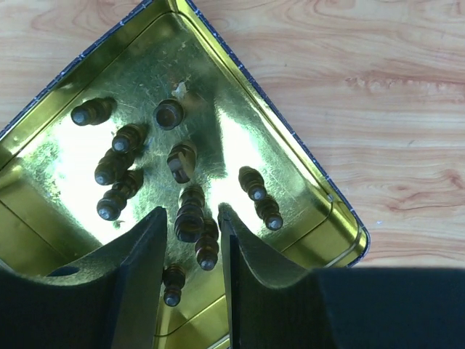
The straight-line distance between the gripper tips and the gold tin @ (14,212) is 0.137 m.
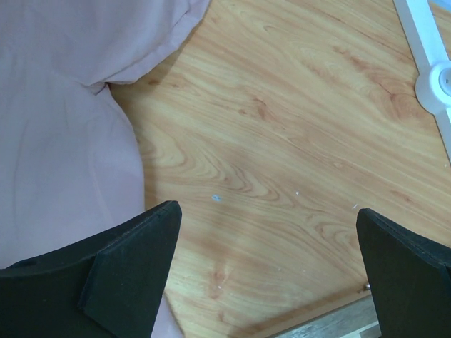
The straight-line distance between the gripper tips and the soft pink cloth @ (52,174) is 0.177 m.
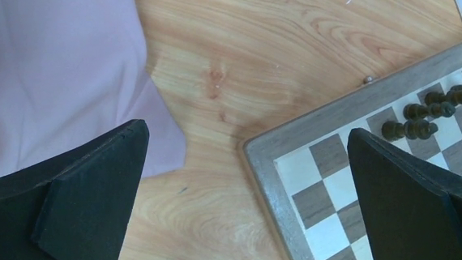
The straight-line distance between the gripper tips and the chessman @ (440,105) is 0.212 m.
